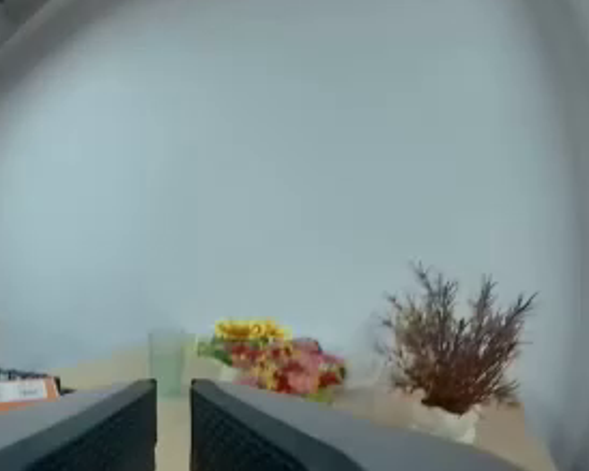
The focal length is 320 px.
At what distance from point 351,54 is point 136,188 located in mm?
886

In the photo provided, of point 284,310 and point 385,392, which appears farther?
point 284,310

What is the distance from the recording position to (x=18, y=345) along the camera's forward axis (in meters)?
1.452

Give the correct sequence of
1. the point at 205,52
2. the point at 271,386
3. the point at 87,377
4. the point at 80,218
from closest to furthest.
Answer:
the point at 271,386, the point at 87,377, the point at 205,52, the point at 80,218

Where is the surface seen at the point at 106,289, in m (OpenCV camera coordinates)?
(-0.772, 0.238, 1.194)

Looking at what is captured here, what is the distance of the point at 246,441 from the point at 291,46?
1080 millimetres

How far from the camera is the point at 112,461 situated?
0.228ft

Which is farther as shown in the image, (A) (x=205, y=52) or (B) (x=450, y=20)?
(A) (x=205, y=52)

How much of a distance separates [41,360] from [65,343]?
30.5 cm

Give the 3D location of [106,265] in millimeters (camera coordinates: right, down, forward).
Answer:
(-772, 135, 1194)

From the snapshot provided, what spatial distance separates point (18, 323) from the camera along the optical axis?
1.434m

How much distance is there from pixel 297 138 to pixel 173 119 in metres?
0.491

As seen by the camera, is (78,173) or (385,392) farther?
(78,173)

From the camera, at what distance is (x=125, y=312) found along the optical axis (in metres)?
1.164

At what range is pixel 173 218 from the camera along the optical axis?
109.2 cm

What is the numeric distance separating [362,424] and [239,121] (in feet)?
3.383

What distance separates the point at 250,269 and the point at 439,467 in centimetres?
95.3

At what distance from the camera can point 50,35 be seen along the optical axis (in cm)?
133.9

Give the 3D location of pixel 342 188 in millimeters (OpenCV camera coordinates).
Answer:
(133, -127, 911)

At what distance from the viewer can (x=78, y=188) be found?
1.252m

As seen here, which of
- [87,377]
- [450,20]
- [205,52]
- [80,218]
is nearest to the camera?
[87,377]

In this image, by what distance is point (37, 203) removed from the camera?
1351mm

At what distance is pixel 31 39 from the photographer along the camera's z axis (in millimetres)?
1416
